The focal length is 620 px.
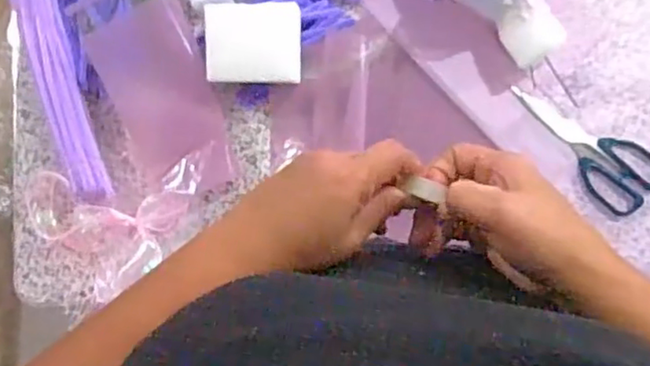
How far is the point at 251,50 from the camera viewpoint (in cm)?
69.2

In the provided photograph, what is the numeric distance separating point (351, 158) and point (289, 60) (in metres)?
0.348

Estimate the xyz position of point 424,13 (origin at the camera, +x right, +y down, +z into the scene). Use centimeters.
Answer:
(11.4, -20.0, 74.1)

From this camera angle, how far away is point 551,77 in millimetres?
713

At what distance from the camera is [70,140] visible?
69.7 centimetres

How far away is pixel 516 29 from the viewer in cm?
68.2

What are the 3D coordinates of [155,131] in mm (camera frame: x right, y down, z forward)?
(-206, -63, 733)

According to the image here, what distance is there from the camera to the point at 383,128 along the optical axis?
0.752 metres

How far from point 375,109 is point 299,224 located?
1.290ft

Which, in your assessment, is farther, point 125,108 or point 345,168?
point 125,108

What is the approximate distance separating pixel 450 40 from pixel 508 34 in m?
0.073

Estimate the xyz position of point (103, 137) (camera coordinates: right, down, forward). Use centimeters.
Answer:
(-27.0, -5.6, 73.3)

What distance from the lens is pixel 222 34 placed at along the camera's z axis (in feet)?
2.238

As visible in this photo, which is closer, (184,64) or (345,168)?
(345,168)

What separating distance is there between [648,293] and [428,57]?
1.421ft

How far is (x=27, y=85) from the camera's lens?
75.8 centimetres

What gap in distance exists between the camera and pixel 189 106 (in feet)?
2.395

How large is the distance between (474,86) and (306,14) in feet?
0.696

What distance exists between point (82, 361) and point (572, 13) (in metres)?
0.636

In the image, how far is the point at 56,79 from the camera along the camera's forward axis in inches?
27.99
